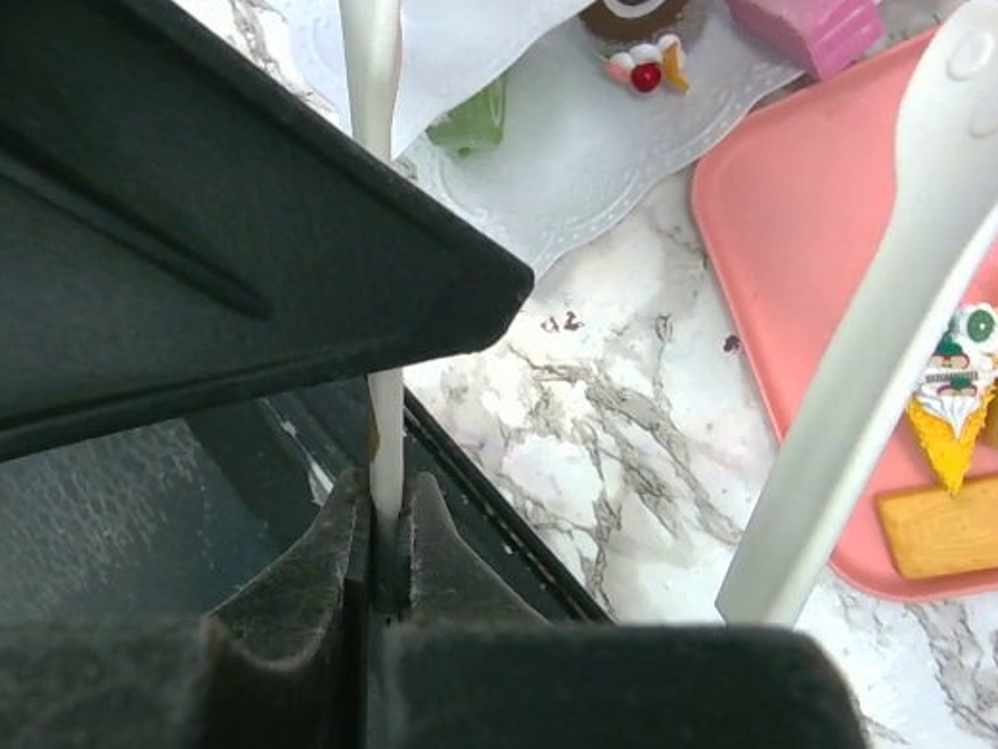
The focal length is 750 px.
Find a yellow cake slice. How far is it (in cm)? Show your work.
Position in the image: (949, 407)
Opposite edges: (929, 461), (988, 305)
Apparent size = √((988 - 929)² + (461 - 305)²) = 167 px
Actual size ≈ 6.2 cm
Distance = focal length × actual size / apparent size = 750 × 6.2 / 167 = 27.8 cm
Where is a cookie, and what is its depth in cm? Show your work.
Position in the image: (941, 531)
Opposite edges: (955, 495), (968, 570)
Apparent size = √((968 - 955)² + (570 - 495)²) = 76 px
Actual size ≈ 3.1 cm
Distance = focal length × actual size / apparent size = 750 × 3.1 / 76 = 30.6 cm
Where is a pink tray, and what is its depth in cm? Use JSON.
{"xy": [792, 196], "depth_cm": 33.3}
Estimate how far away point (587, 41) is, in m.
0.373
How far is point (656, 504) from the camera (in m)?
0.371
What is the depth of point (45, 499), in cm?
58.7
